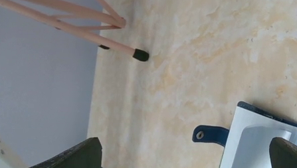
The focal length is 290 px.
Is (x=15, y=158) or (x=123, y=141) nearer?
(x=15, y=158)

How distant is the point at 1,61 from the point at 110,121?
30.2 centimetres

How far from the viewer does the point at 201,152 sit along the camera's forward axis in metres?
0.372

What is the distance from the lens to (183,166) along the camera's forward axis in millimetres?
402

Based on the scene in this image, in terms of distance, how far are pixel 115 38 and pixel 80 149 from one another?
577 mm

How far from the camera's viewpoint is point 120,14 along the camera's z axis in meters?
0.682

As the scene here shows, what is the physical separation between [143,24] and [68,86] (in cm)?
33.9

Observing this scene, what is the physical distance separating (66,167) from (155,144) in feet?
1.231

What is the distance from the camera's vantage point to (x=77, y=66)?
32.35 inches

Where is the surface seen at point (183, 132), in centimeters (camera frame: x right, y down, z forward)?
(5.1, 7.0, 41.3)

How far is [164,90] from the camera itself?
47.1 centimetres

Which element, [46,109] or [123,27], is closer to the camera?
[123,27]

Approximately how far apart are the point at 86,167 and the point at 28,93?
696 mm

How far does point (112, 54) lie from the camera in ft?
2.268

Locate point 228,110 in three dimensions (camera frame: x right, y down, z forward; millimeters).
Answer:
(97, 31, 336)

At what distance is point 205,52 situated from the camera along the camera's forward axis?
39.1 cm

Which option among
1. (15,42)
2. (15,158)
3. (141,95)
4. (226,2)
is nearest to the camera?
(226,2)

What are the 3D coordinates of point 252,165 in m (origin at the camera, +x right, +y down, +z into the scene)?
(0.098, 0.077, 0.256)

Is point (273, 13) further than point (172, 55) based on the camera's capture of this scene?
No

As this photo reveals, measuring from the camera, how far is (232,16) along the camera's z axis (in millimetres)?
354

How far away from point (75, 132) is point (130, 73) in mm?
325

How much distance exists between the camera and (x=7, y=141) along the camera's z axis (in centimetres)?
75.7

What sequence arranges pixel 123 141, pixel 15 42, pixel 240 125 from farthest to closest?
pixel 15 42 > pixel 123 141 > pixel 240 125
